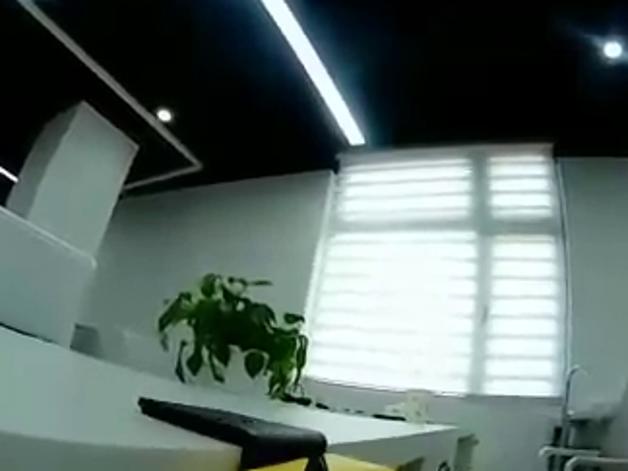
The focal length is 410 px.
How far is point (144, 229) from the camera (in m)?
3.879
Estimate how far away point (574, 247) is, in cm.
219.0
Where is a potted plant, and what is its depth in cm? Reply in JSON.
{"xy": [239, 334], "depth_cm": 101.8}
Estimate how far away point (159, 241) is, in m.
3.696
